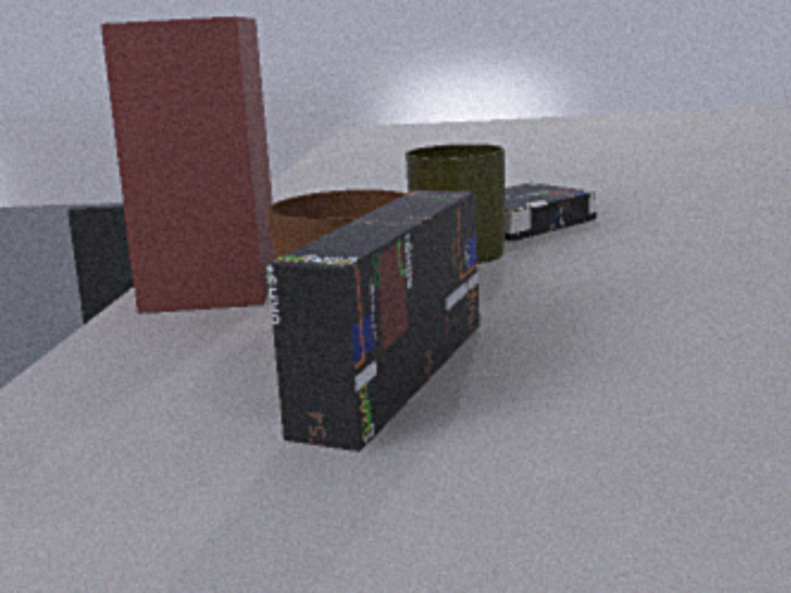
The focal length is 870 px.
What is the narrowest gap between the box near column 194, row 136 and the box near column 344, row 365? 8.3 centimetres
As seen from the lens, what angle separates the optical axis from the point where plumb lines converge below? 73 degrees
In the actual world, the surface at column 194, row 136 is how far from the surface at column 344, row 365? 17.9 centimetres
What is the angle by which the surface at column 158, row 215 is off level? 90 degrees
